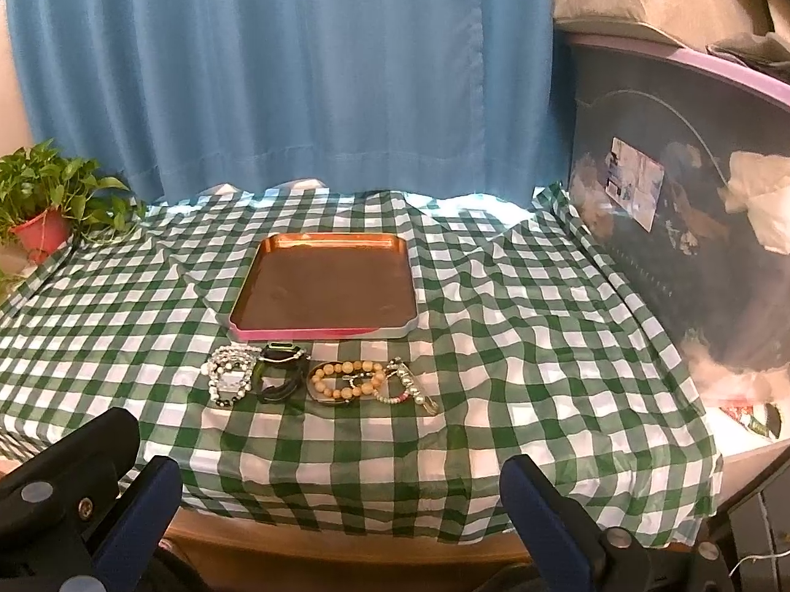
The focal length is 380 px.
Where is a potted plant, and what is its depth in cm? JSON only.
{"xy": [41, 196], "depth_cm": 58.2}
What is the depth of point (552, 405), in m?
0.382
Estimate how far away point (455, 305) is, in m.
0.514
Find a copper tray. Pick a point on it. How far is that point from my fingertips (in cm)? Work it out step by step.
Where the fingertips would meet: pixel (344, 452), depth ≈ 12.9 cm
Copper tray: pixel (310, 287), depth ≈ 56.2 cm
Ahead = object depth - fingertip depth = 56.2 - 12.9 = 43.3 cm
Right of the fingertips ≈ -4.7 cm
Down from the fingertips ≈ -12.8 cm
Total distance = √(ahead² + right² + down²) = √(43.3² + (-4.7)² + (-12.8)²) = 45.4 cm
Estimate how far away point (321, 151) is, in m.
0.723
